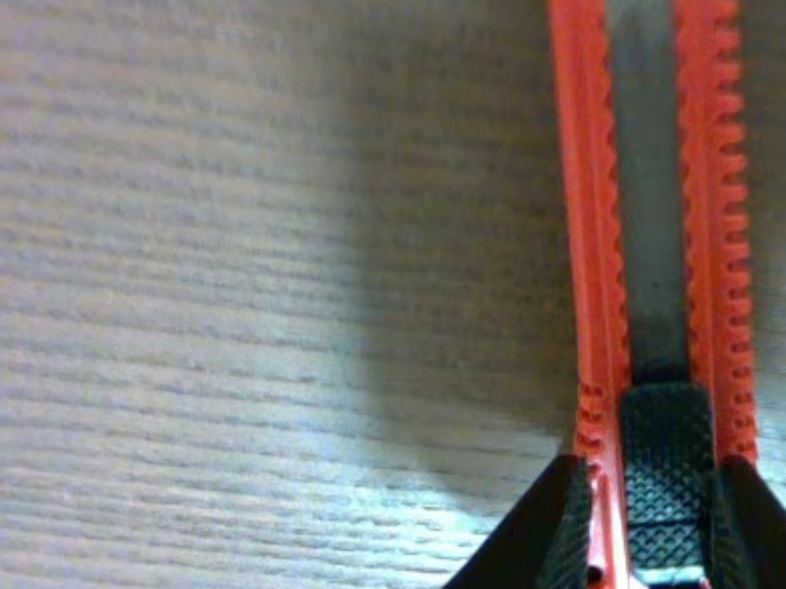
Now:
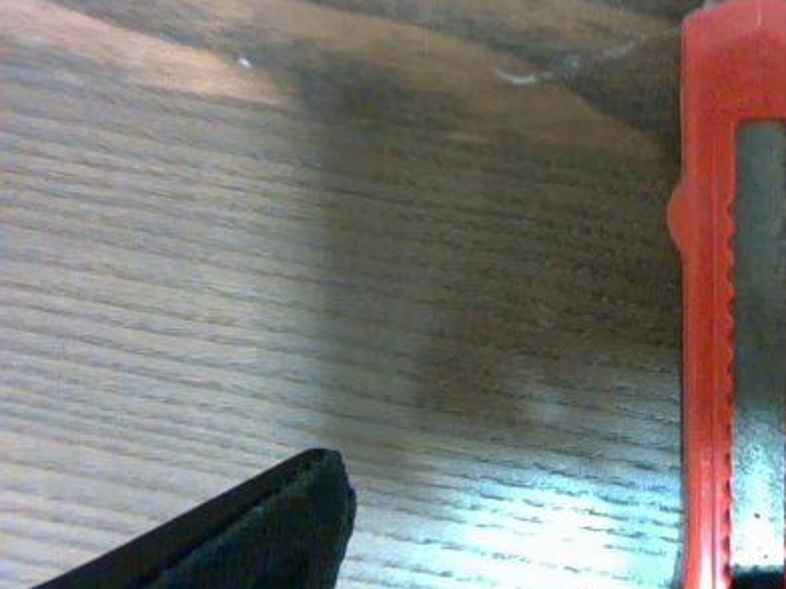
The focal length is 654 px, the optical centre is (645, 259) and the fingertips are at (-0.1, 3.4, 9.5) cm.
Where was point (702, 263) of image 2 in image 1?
out of view
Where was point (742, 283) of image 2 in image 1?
[618, 1]
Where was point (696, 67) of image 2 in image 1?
out of view
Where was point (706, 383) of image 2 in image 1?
[583, 118]
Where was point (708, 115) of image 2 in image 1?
out of view
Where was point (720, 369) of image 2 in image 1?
[598, 101]
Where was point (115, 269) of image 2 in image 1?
out of view
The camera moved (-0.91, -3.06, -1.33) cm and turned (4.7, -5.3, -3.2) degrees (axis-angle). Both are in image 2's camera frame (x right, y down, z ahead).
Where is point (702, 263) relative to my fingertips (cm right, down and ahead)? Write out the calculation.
Match in image 1: out of view, so can't triangulate
Estimated depth ≈ 10.0 cm
Right of the camera = (x - centre x) · depth / focal length = (702 - 645) · 10.0 / 654 = 0.9 cm
Down from the camera = (y - centre y) · depth / focal length = (263 - 259) · 10.0 / 654 = 0.1 cm
Offset = (right, down, depth) - fingertips = (0.9, 0.1, 10.0) - (-0.1, 3.4, 9.5) = (1.0, -3.3, 0.5) cm
Would the fingertips close on that exact spot? no
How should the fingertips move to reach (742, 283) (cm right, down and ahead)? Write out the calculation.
Match in image 1: (618, 1)
Lens distortion: small
With the camera's turn undone = (618, 1) rotated by (-4.7, 5.3, 3.2) degrees = (691, 61)
Shift in y = 61 - 283 = -222 px
Pixels from centre = 61 - 259 = -198 px
Depth = (focal length · move down - pixels from centre · move ahead) / shift = (654 · (-3.06) - (-198) · (-1.33)) / (-222) = (-2001.24 - 263.34) / (-222) = -2264.58 / (-222) = 10.2 cm
Right of the camera = (x - centre x) · depth / focal length = (742 - 645) · 10.2 / 654 = 1.5 cm
Down from the camera = (y - centre y) · depth / focal length = (283 - 259) · 10.2 / 654 = 0.4 cm
Offset = (right, down, depth) - fingertips = (1.5, 0.4, 10.2) - (-0.1, 3.4, 9.5) = (1.6, -3.0, 0.7) cm
Would the fingertips close on that exact spot? no
